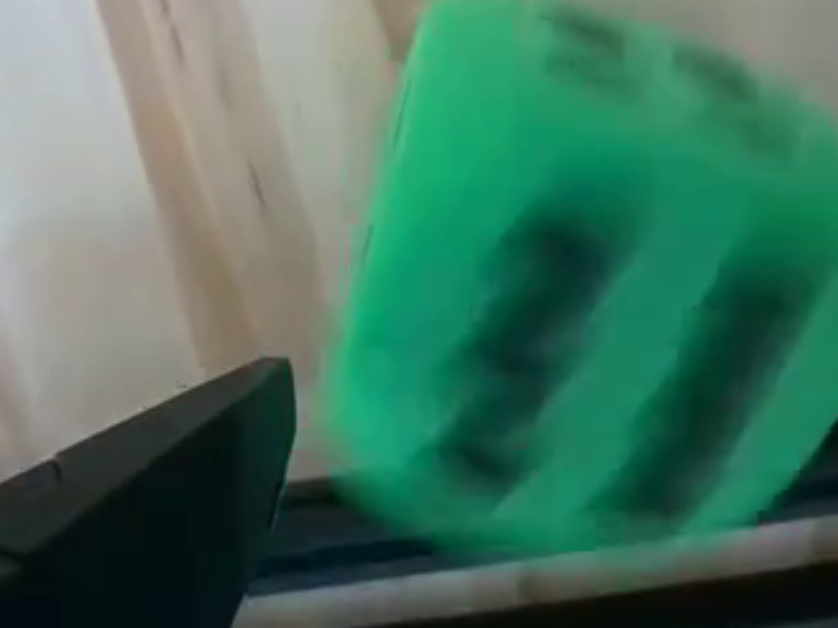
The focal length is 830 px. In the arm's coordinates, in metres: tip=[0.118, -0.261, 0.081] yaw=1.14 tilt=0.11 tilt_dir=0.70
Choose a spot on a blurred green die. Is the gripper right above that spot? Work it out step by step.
Blurred green die: pixel (606, 274)
Going straight down, the gripper lands at: (580, 336)
Gap right in the picture ~ 0.003 m
Gap up in the picture ~ 0.010 m
Picture right, in the arm's axes = (cos(yaw), sin(yaw)) = (cos(1.14), sin(1.14)) = (0.418, 0.909)
Picture up, in the arm's axes = (-sin(yaw), cos(yaw)) = (-0.909, 0.418)
Move = gap right * picture right + gap up * picture up = 0.003 * (0.418, 0.909) + 0.010 * (-0.909, 0.418) = (-0.008, 0.007) m
New position = tip + move = (0.118, -0.261) + (-0.008, 0.007) = (0.110, -0.254) m
Length of the move = sqrt((-0.008)**2 + 0.007**2) = 0.011 m
Lined up (within 0.02 m)? 0.011 < 0.02, so yes
